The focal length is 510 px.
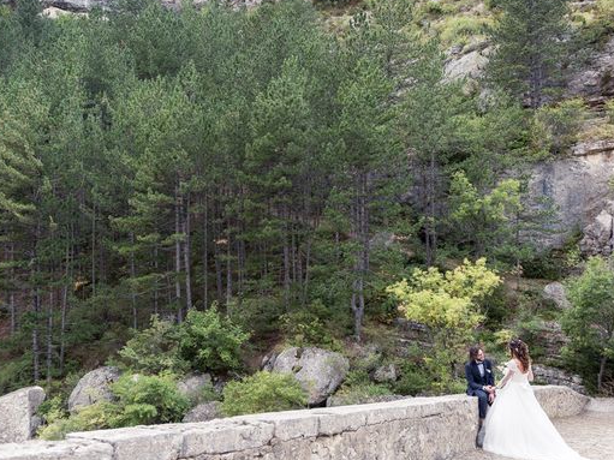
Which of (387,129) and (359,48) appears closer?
(387,129)

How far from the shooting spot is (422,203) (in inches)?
1033

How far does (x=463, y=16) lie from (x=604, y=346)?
3717 cm

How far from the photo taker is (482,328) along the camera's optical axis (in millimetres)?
20684

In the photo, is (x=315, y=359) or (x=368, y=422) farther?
(x=315, y=359)

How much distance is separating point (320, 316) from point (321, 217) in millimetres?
4745

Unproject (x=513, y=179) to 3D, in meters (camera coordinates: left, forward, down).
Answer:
(-10.06, 24.41, -2.45)

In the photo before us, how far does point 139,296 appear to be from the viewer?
24.0 m

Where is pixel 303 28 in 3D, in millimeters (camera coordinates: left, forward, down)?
(185, 32379, -12576)

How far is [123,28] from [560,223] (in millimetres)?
34540

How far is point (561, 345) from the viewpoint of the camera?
64.6 ft

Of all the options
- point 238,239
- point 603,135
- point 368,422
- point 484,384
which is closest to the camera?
point 368,422

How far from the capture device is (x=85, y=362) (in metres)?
23.8

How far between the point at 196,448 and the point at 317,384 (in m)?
13.8

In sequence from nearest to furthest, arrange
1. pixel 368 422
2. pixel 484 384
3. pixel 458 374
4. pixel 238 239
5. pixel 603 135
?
pixel 368 422 → pixel 484 384 → pixel 458 374 → pixel 238 239 → pixel 603 135

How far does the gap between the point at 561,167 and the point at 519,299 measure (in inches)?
354

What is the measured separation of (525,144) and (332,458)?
2635cm

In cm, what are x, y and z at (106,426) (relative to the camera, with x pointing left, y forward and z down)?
(607, 1549, 598)

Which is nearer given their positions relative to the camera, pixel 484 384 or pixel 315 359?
pixel 484 384

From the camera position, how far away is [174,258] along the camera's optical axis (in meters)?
24.7

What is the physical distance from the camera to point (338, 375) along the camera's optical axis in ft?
57.2

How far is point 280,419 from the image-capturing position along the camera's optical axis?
15.2 ft

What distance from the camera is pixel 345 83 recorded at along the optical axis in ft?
68.8
